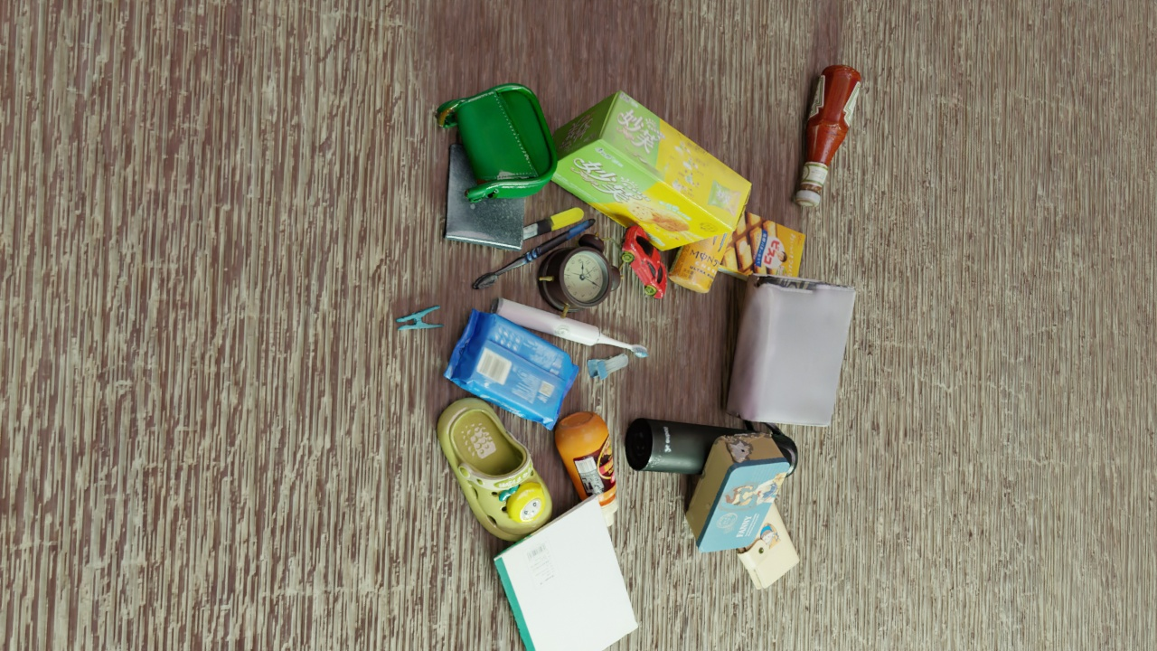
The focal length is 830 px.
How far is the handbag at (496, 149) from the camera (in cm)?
96.6
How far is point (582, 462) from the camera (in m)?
0.999
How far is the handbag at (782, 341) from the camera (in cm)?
112.8
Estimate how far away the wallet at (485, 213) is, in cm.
98.6
